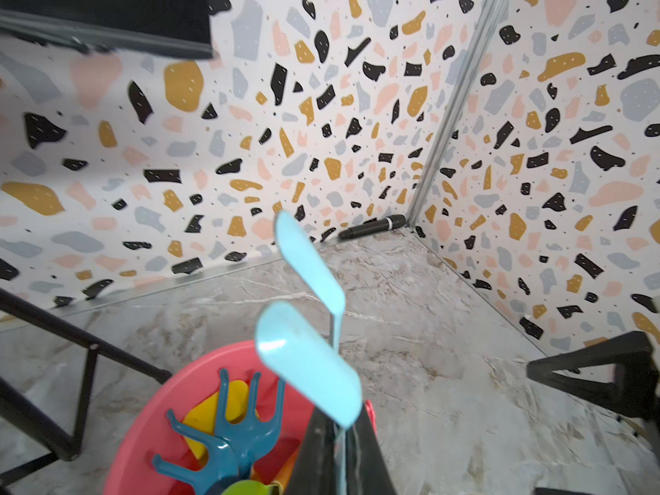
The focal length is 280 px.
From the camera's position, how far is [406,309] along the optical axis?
23.98 inches

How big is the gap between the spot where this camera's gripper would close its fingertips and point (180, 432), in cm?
25.4

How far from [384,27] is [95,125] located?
0.500 metres

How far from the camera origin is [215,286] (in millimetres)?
569

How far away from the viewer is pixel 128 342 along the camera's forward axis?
1.504 feet

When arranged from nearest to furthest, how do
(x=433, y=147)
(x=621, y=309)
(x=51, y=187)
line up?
(x=51, y=187) → (x=621, y=309) → (x=433, y=147)

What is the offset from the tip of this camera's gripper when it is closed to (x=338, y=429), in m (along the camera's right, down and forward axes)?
(-0.002, -0.006, -0.017)

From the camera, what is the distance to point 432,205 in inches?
32.83

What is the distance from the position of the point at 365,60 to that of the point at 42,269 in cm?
64.7

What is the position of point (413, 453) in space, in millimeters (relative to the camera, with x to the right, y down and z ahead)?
(126, 290, 402)

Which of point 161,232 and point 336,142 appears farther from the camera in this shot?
point 336,142

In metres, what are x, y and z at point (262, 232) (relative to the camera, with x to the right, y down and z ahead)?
(-0.150, -0.031, 0.636)

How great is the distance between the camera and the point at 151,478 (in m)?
0.236

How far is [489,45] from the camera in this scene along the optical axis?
635mm

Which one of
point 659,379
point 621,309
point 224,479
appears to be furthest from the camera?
point 621,309

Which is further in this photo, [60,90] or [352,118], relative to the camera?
[352,118]

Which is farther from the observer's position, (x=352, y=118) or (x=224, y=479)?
(x=352, y=118)

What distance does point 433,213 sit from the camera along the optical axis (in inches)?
32.90

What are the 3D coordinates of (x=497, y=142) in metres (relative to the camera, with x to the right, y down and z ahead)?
(0.401, -0.235, 0.655)

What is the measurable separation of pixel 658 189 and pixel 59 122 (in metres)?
0.922

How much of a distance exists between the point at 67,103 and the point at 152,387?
374 mm

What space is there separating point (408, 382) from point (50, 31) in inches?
21.17

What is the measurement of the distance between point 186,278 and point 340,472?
578 millimetres

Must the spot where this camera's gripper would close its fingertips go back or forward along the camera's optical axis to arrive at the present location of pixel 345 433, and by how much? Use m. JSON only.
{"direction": "back", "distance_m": 0.018}

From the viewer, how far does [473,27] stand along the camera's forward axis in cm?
63.6

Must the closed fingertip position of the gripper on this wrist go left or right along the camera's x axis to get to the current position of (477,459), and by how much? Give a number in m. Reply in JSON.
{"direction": "right", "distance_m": 0.225}

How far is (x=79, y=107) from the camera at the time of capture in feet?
1.249
